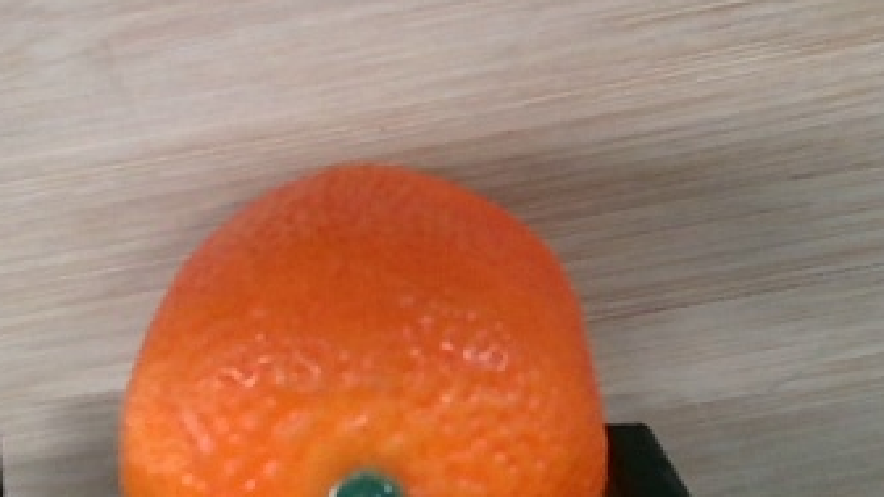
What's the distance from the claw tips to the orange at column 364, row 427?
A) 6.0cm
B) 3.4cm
A) 6.0cm
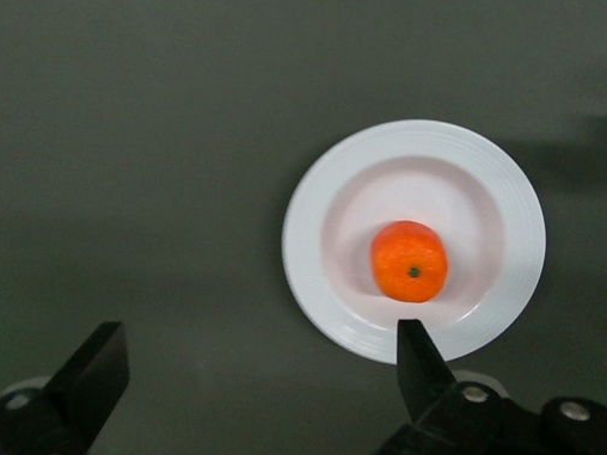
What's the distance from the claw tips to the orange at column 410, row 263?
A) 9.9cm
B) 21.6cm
B) 21.6cm
